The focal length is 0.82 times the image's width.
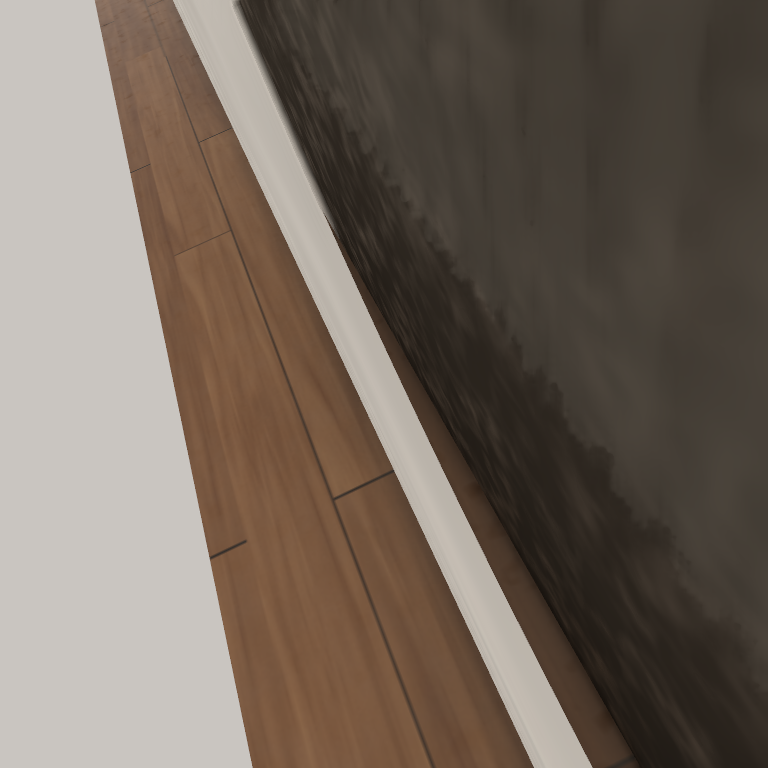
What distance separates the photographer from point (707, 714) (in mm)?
355

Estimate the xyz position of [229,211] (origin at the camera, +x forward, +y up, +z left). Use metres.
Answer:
(1.466, 0.400, 0.358)

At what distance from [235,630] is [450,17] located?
2.613 ft

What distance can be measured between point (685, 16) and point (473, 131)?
162 mm

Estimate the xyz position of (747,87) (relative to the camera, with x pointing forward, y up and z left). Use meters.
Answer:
(0.133, 0.062, -0.076)

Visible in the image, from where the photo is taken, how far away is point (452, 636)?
2.559 feet

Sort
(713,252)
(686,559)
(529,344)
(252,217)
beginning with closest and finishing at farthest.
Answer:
(713,252), (686,559), (529,344), (252,217)

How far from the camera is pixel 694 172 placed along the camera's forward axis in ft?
0.53

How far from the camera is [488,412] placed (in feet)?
1.90

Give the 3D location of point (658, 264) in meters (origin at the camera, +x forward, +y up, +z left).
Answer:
(0.196, 0.037, -0.085)

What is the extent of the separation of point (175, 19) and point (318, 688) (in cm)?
239.1

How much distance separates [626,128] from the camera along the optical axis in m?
0.18

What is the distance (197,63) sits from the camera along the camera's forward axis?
2023mm

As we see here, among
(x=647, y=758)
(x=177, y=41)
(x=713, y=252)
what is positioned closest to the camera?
(x=713, y=252)

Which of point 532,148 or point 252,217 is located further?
point 252,217

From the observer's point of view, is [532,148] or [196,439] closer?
[532,148]

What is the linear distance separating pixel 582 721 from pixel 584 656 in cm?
7.7

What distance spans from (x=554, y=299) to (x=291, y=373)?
2.798 ft

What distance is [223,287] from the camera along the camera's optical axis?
1303mm

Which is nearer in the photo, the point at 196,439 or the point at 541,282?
the point at 541,282

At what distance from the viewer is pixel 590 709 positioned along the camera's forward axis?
698mm

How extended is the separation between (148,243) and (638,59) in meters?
1.46

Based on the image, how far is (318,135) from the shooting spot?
2.819 feet
